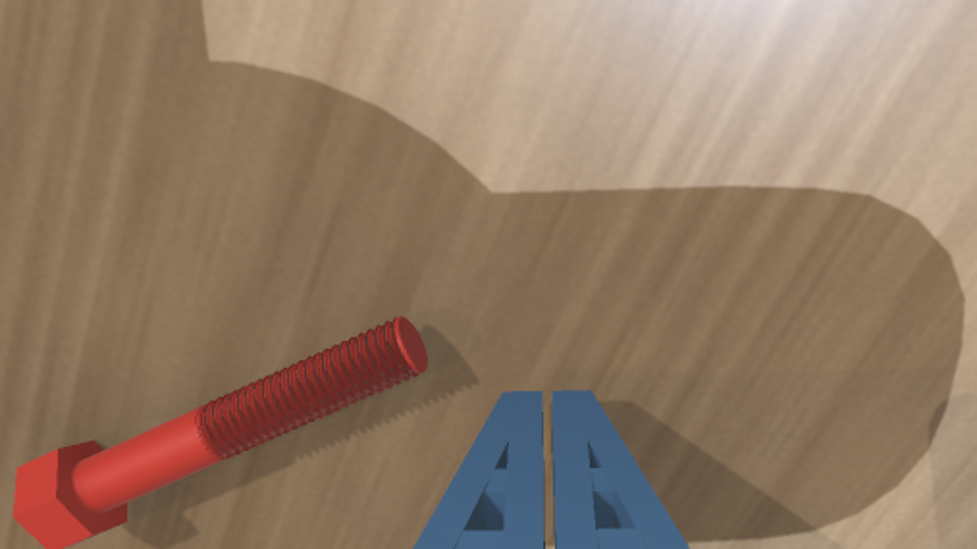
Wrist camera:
I need to center on the bolt. Shift left or right?
Answer:
The answer is left.
Say how the jaws should travel, in their own frame, to arrive at point (438, 76).
Answer:
1.0 cm to the left, 3.2 cm up and 0.6 cm forward to reach point (438, 76).
The gripper tips — how far from point (151, 209)?
Answer:
4.2 cm.
For point (525, 99), give the up-or-down offset from the gripper's boresight in the wrist image.
Answer:
About 3.0 cm up.
